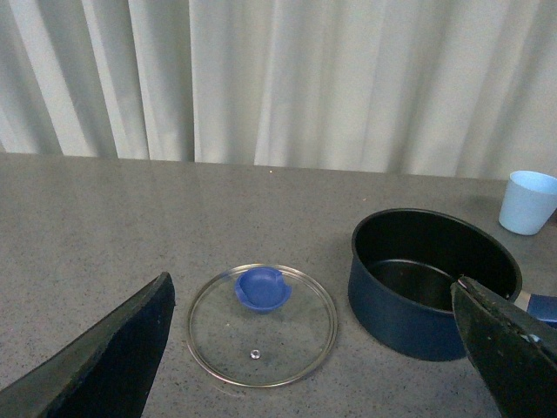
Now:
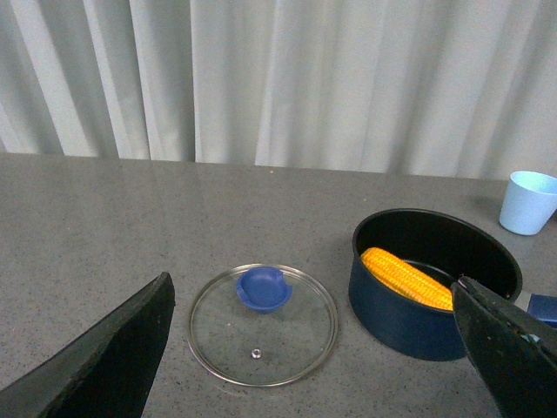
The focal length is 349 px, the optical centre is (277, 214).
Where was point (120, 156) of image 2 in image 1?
[119, 156]
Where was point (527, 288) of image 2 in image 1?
[527, 288]
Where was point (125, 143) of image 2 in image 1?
[124, 143]
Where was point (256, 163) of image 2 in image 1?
[255, 162]
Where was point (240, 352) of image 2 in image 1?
[239, 352]
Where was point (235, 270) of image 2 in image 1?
[234, 270]
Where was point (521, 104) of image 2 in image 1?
[521, 104]
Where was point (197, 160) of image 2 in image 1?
[197, 160]
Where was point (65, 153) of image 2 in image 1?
[64, 153]
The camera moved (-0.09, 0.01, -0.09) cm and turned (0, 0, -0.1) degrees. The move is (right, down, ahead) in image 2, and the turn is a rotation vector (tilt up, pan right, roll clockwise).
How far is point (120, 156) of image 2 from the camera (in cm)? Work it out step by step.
In image 1: (119, 156)
Lens distortion: small
With the camera's turn undone = (119, 156) rotated by (0, 0, 0.1) degrees = (119, 156)
Shift in x = 119 − 120 = -1 px, too small to triangulate
Depth ≈ 75.6 cm
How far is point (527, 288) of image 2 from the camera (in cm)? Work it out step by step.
In image 1: (527, 288)
Lens distortion: small
With the camera's turn undone = (527, 288) rotated by (0, 0, 0.1) degrees = (527, 288)
Shift in x = 527 − 527 = 0 px, too small to triangulate
Depth ≈ 45.1 cm
